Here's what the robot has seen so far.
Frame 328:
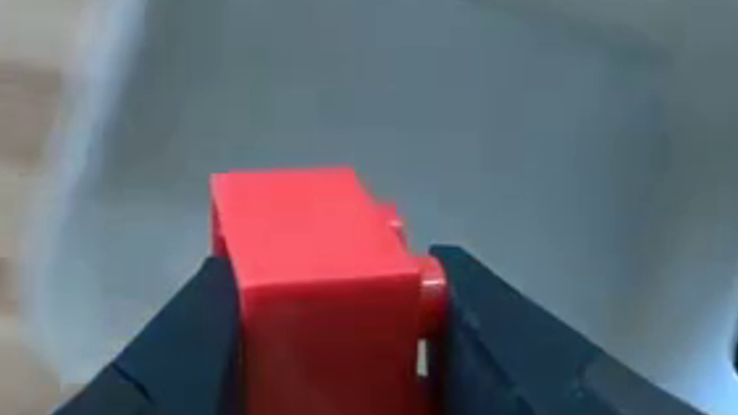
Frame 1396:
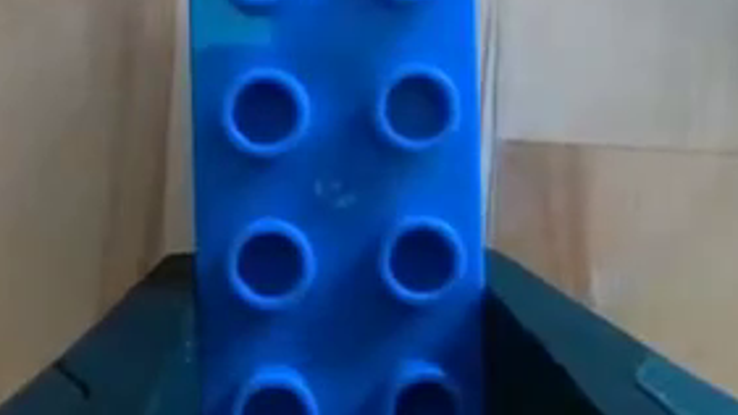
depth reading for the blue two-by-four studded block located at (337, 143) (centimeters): 9.2
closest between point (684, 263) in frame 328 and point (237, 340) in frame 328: point (237, 340) in frame 328
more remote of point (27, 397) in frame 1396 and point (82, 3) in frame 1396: point (82, 3) in frame 1396
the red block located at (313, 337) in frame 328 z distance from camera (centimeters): 8.8
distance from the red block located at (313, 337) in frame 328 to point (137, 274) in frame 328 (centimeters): 18.4
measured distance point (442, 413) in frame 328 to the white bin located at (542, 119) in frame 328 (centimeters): 22.0
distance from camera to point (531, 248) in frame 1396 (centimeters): 11.5
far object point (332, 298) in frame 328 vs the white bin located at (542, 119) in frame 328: white bin located at (542, 119) in frame 328
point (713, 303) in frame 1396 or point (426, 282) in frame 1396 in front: point (426, 282) in frame 1396
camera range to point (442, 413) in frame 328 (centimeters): 8.9
